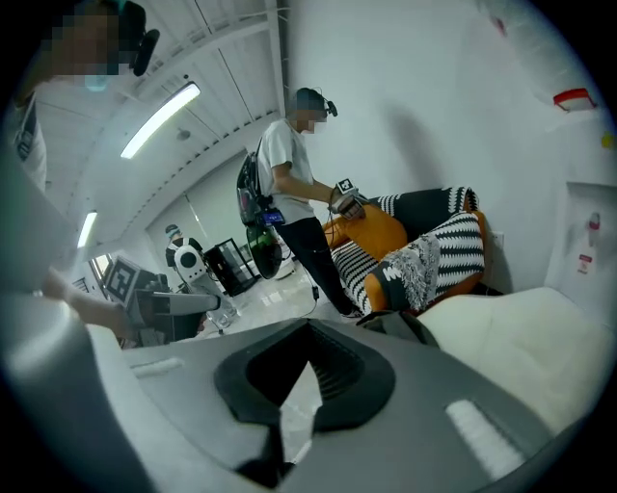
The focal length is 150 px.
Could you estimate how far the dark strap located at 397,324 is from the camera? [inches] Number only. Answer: 13.0
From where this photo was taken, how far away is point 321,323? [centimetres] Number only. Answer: 10.3
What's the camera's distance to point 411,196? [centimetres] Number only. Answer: 82.7
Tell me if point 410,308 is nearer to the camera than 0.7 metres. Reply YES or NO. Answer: YES
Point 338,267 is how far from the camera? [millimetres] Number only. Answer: 1051
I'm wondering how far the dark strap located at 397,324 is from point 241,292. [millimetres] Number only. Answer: 2857
